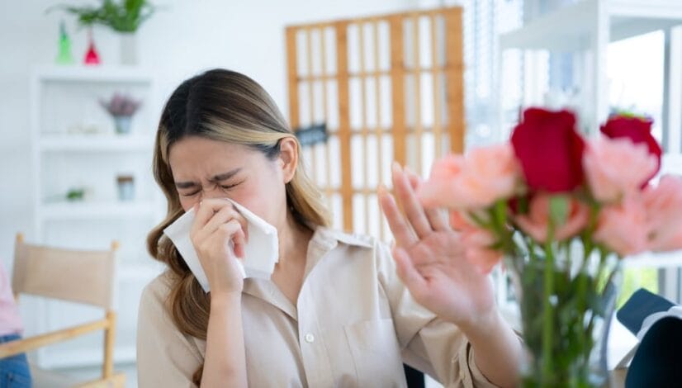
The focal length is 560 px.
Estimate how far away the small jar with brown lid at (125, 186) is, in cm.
313.3
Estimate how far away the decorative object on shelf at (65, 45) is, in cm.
307.8
